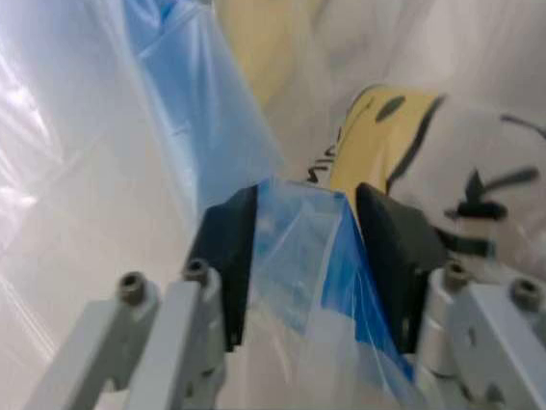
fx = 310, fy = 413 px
<question>Camera distance of pixel (x=62, y=292)? A rough figure will do. Don't use digits.</question>
<answer>twenty-two centimetres</answer>
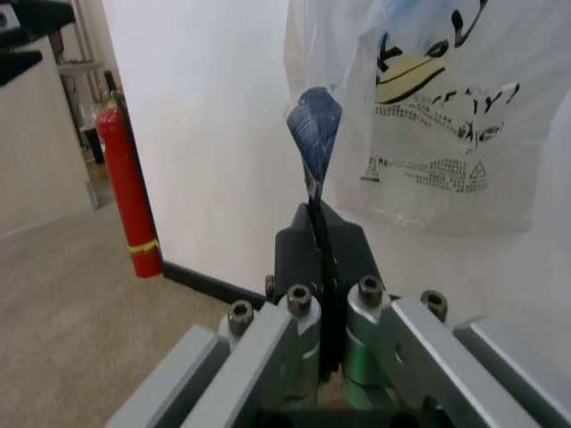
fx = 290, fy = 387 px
<question>Camera distance of pixel (x=183, y=76)? A rough figure will do. Don't use digits.</question>
<answer>sixty-eight centimetres</answer>
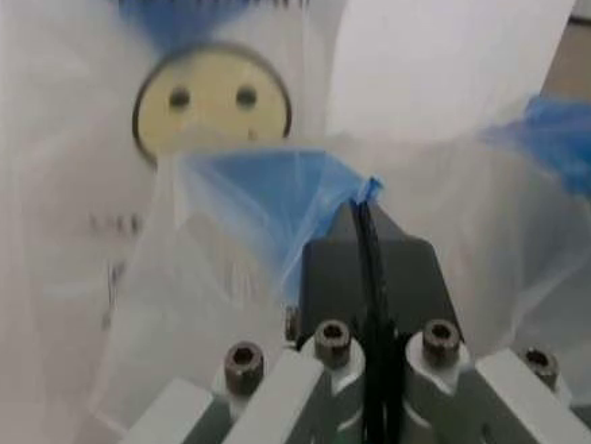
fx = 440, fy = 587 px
<question>Camera distance of pixel (x=274, y=89)? A rough figure will do. Don't use digits.</question>
<answer>forty centimetres</answer>
